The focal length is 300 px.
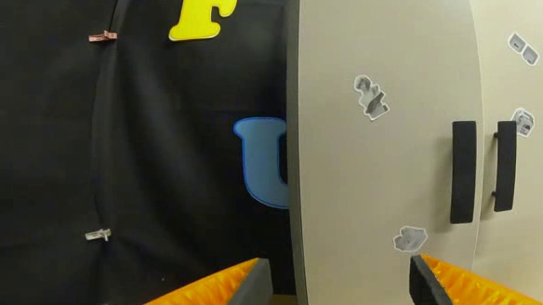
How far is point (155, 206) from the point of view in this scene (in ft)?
2.88

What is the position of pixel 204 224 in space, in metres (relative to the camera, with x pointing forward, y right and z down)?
(0.897, -0.218, 0.256)

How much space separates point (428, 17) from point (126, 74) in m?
0.86

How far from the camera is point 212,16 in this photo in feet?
2.90

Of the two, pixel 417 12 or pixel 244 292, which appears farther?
pixel 417 12

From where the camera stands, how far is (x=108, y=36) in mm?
783

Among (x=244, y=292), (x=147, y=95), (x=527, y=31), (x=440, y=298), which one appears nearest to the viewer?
(x=440, y=298)

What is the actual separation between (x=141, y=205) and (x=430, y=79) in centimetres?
86.9

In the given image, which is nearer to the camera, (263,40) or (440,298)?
(440,298)

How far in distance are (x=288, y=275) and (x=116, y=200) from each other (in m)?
0.61

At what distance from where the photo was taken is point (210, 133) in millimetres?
886

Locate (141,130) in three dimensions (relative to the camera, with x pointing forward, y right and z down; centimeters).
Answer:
(85.8, -40.5, -6.4)

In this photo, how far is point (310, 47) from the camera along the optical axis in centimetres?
37.2

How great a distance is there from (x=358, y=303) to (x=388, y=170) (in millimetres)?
240

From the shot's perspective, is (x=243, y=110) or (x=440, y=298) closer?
(x=440, y=298)

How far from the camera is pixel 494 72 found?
0.31 metres

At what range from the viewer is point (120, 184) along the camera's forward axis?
839mm

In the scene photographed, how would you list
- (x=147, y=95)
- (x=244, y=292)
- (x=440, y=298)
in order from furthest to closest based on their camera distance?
(x=147, y=95)
(x=244, y=292)
(x=440, y=298)

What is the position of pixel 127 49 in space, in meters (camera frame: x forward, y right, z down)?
(0.837, -0.486, -0.350)

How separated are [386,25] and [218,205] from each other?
2.451ft

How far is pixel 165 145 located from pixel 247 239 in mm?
407

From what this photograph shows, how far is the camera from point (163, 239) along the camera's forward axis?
0.88 metres

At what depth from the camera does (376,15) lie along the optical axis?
331 millimetres
